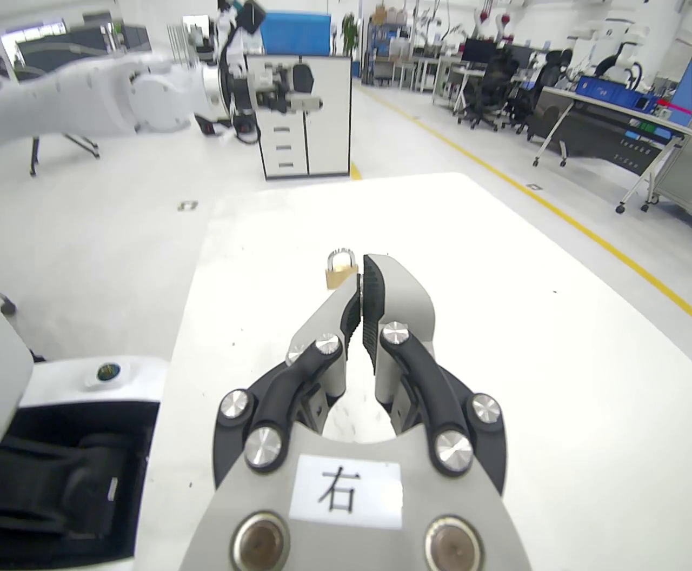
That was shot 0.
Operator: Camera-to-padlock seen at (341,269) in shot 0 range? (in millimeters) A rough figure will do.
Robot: The padlock seen at (341,269) in shot 0 has a depth from the camera of 350 millimeters.
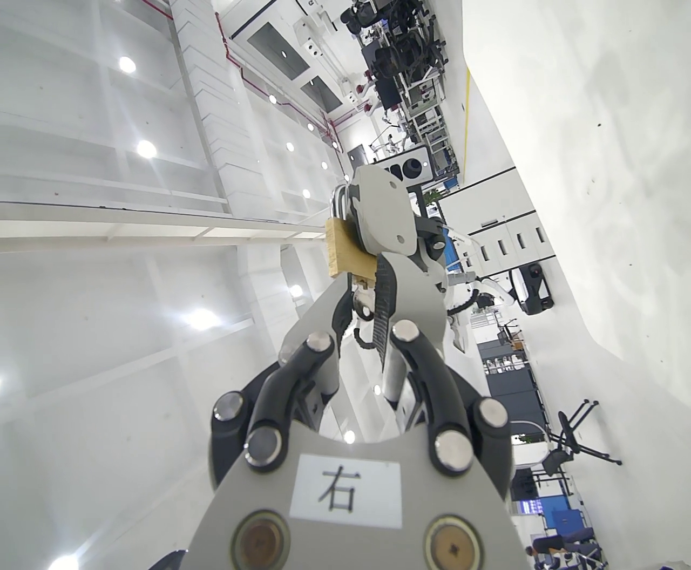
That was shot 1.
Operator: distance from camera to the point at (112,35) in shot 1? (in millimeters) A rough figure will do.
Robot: The point at (112,35) in shot 1 appears at a camera distance of 3186 millimeters.
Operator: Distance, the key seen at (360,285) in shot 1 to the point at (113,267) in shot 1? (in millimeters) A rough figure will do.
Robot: A string stretched from the key seen at (360,285) in shot 1 to the point at (113,267) in shot 1 would measure 3443 millimeters.
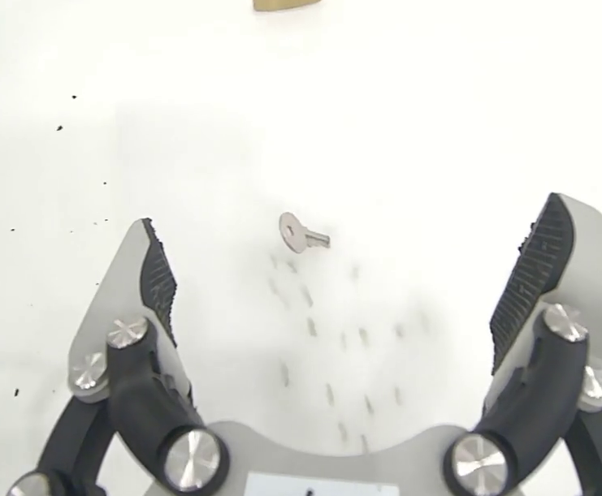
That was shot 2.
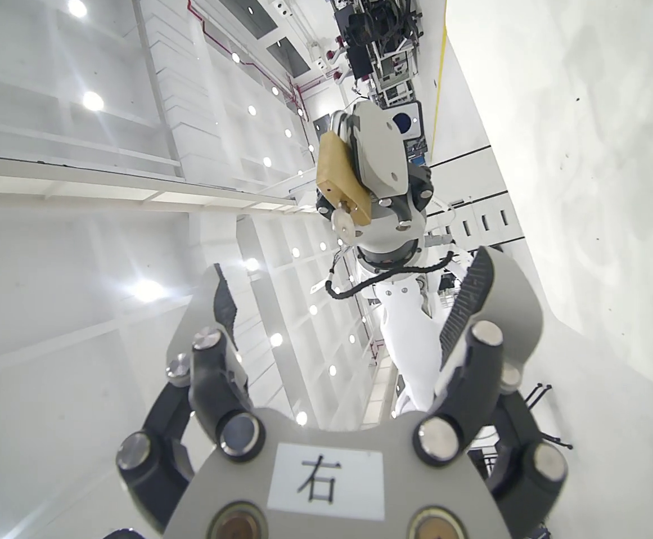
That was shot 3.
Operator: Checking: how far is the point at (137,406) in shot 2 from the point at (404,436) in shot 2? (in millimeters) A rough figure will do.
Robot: Between the point at (137,406) in shot 2 and the point at (404,436) in shot 2, the distance is 134 millimeters.
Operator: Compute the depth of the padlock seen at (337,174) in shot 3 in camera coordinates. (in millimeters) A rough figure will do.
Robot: The camera is separated from the padlock seen at (337,174) in shot 3 by 197 millimeters.
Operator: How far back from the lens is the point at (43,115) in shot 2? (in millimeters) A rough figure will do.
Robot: The depth of the point at (43,115) in shot 2 is 213 millimeters.
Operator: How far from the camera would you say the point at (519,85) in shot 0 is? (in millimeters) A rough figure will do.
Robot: From the look of it, the point at (519,85) in shot 0 is 3389 millimeters from the camera.
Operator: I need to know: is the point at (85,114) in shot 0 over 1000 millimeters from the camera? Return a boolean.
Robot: True
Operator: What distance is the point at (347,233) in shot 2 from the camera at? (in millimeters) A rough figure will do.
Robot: From where the picture was taken, the point at (347,233) in shot 2 is about 194 millimeters away.
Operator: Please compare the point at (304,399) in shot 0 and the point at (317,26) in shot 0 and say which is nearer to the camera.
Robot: Looking at the point at (304,399) in shot 0 and the point at (317,26) in shot 0, the camera sits closer to the point at (304,399) in shot 0.
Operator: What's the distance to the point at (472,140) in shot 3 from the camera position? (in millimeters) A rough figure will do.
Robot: The distance from the camera to the point at (472,140) in shot 3 is 2915 millimeters.
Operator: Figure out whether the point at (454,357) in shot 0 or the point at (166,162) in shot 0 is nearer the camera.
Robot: Between the point at (166,162) in shot 0 and the point at (454,357) in shot 0, the one that comes first in depth is the point at (454,357) in shot 0.
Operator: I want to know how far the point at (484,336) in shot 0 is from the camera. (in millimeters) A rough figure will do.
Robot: The camera sees the point at (484,336) in shot 0 at a depth of 296 millimeters.
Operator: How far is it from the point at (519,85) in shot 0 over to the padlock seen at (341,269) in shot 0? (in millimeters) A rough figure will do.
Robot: The 3D distance between the point at (519,85) in shot 0 and the padlock seen at (341,269) in shot 0 comes to 4624 millimeters.
